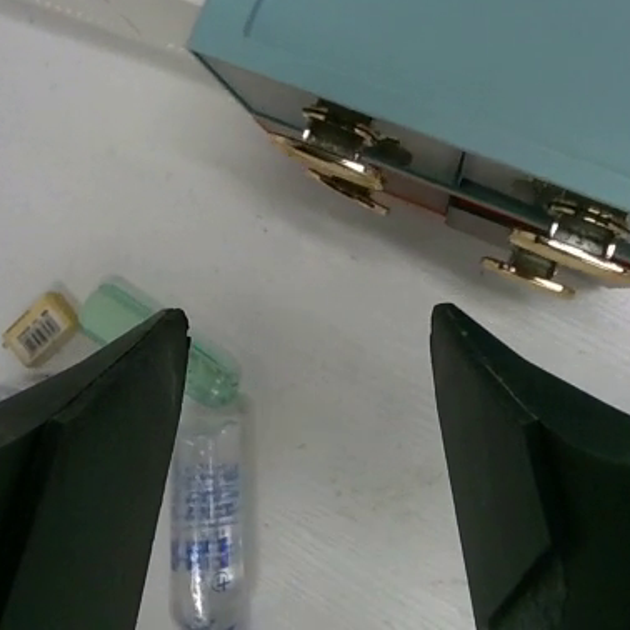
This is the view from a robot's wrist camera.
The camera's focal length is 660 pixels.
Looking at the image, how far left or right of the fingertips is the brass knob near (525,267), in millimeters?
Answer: 82 right
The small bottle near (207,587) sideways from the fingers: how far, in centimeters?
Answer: 4.9 left
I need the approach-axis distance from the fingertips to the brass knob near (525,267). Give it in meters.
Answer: 0.076
